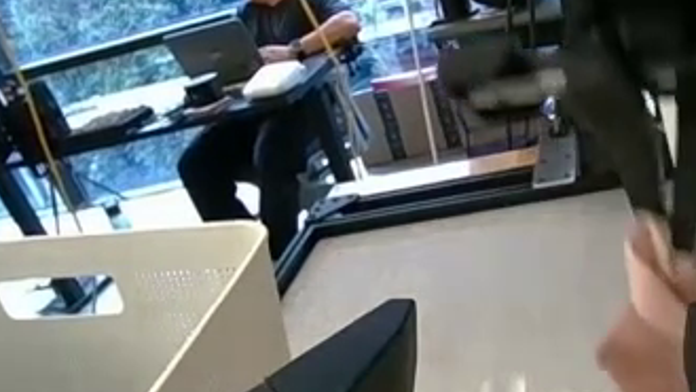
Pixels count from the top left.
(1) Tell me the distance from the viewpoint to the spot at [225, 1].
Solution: approximately 370.5 centimeters
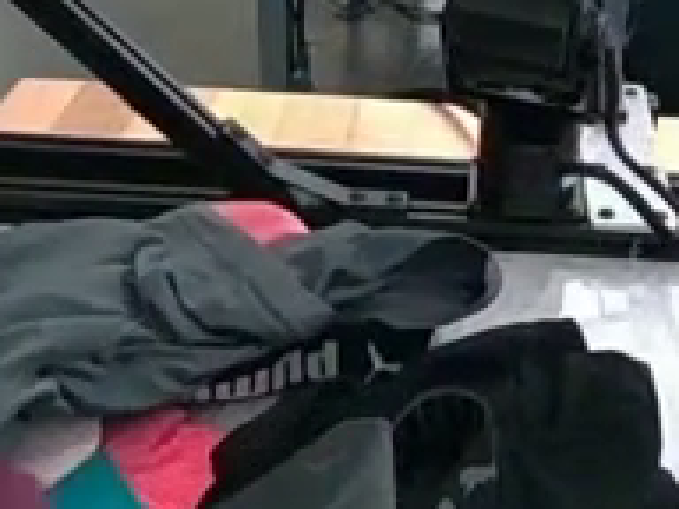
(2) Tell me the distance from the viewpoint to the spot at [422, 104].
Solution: approximately 80.5 centimeters
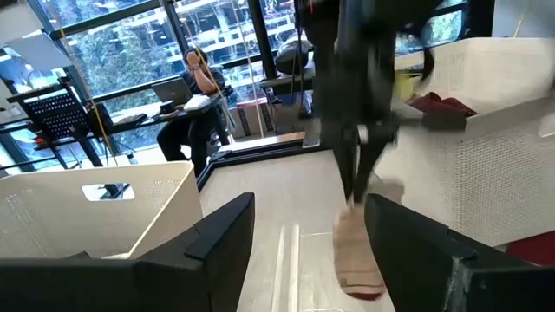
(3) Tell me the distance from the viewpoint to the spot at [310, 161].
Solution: approximately 73.8 centimeters
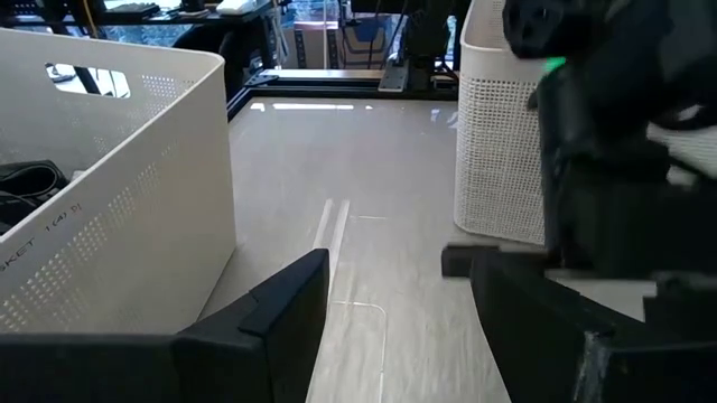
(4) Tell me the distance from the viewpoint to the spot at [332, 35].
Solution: approximately 319.4 centimeters
